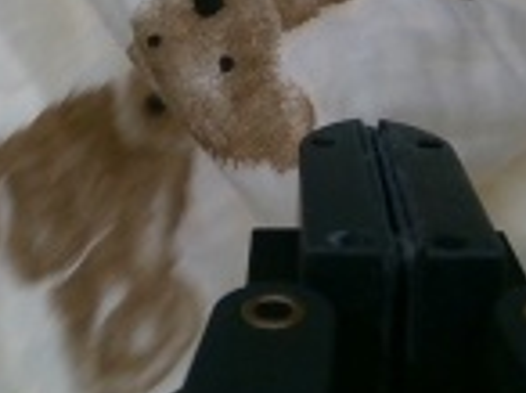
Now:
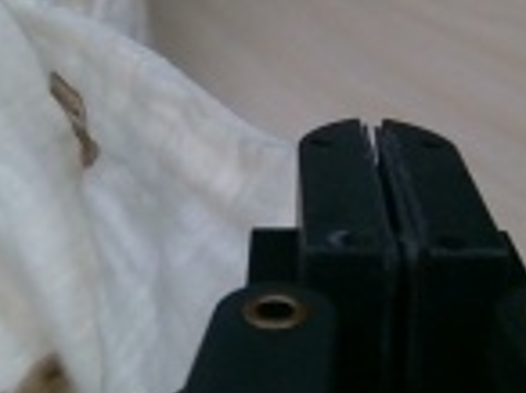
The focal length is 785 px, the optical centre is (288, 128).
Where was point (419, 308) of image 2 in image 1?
on the gripper
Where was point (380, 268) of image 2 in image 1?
on the gripper
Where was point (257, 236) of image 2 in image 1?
on the gripper
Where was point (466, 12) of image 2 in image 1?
out of view
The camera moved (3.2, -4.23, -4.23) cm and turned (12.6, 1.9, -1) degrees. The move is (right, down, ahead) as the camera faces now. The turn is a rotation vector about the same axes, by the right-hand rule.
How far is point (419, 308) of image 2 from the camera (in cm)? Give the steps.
In image 1: it moves with the camera, so can't triangulate
Depth ≈ 7.7 cm
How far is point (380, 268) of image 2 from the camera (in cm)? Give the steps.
In image 1: it moves with the camera, so can't triangulate
Depth ≈ 7.8 cm
